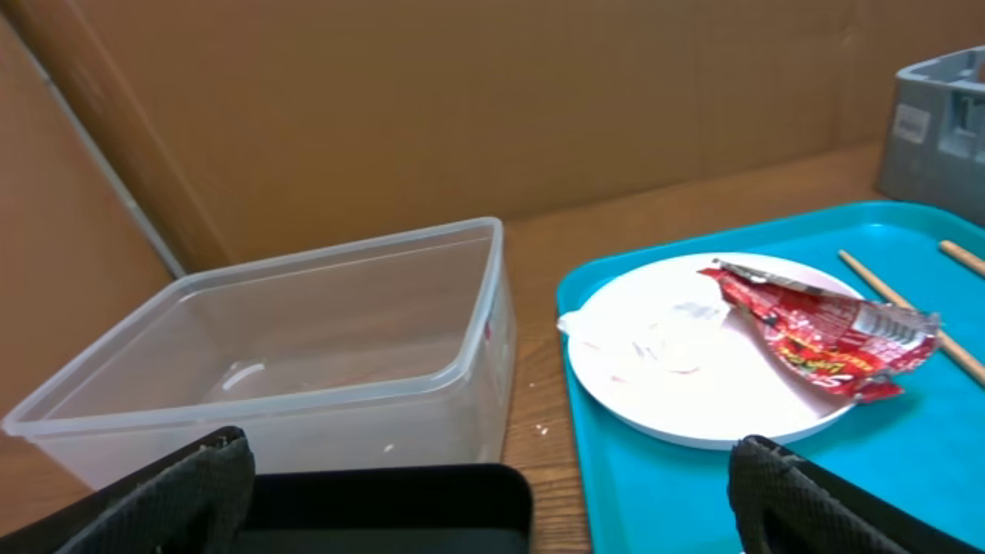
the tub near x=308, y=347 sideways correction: left by 17.4 cm
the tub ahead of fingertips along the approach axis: 32.0 cm
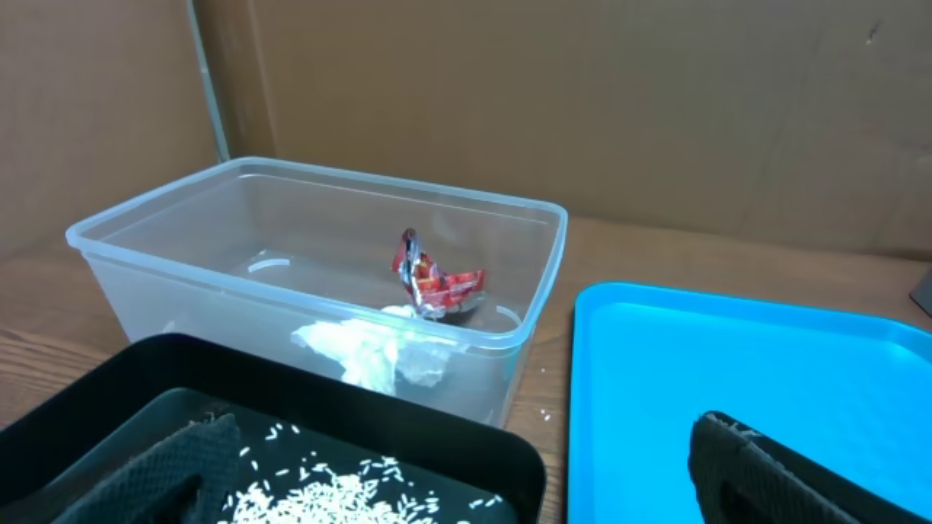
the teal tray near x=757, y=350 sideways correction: right by 23.9 cm
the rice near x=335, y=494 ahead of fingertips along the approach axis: 10.7 cm
